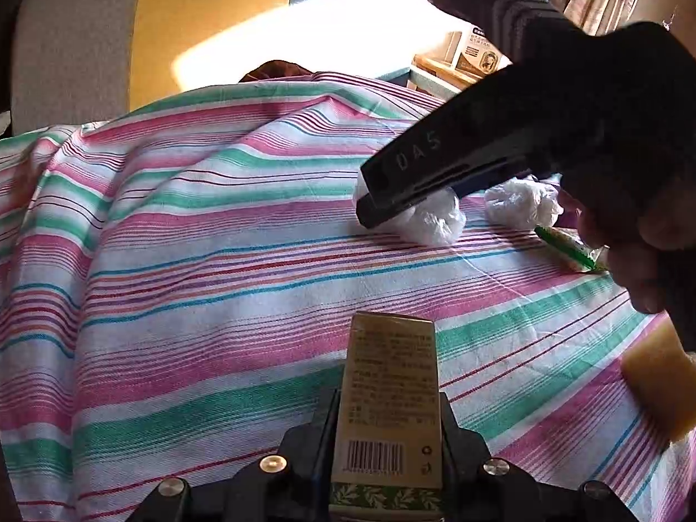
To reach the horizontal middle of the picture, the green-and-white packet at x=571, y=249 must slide left.
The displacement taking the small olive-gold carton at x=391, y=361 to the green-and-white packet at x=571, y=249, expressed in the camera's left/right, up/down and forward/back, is 14.7 cm right, 6.4 cm up and 13.0 cm forward.
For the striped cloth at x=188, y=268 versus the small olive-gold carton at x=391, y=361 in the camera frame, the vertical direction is up.
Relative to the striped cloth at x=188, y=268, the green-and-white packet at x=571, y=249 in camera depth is farther.
